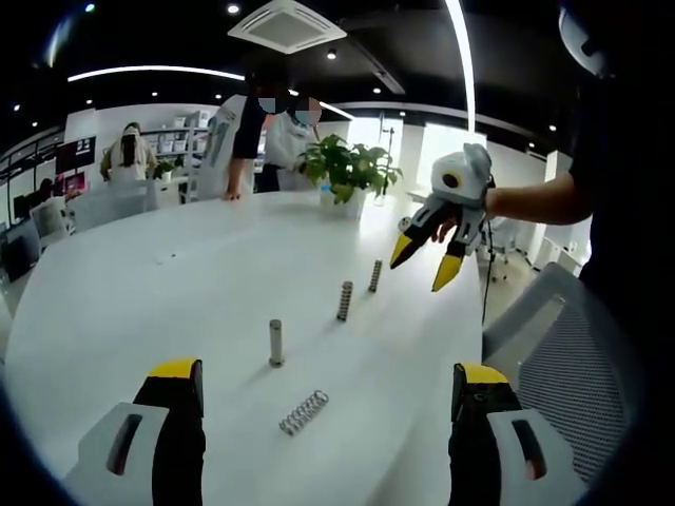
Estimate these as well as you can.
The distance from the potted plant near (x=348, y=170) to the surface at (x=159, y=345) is 76.3 centimetres.
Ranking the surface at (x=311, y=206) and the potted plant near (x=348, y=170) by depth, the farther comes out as the surface at (x=311, y=206).
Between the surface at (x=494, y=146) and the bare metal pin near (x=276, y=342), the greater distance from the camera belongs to the surface at (x=494, y=146).
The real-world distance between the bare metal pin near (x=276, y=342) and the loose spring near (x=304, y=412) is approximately 7.3 centimetres.
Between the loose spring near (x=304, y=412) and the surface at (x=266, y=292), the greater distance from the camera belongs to the surface at (x=266, y=292).
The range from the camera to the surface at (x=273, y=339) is 19.8 centimetres.
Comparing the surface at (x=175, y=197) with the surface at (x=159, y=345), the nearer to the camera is the surface at (x=159, y=345).
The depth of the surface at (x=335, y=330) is 27.9 centimetres.
